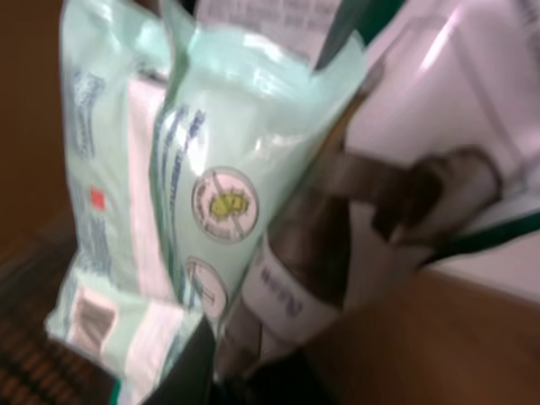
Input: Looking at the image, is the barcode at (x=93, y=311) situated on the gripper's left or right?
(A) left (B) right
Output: A
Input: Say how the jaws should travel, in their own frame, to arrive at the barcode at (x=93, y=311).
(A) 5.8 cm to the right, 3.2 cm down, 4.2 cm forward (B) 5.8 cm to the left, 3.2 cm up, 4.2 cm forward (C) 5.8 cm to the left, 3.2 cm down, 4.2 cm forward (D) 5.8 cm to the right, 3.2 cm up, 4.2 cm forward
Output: C
